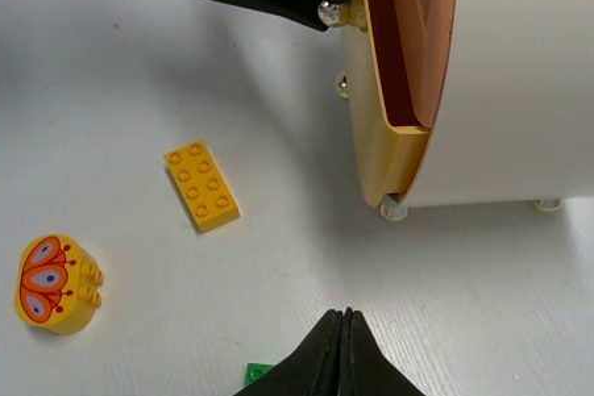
Physically, the yellow-orange lego at (211, 204) is about 6.6 cm in length.
As far as I can tell, the yellow-orange lego at (211, 204) is 37.4 cm from the camera.
A grasp on the yellow-orange lego at (211, 204) requires a jaw opening of about 3.1 cm.
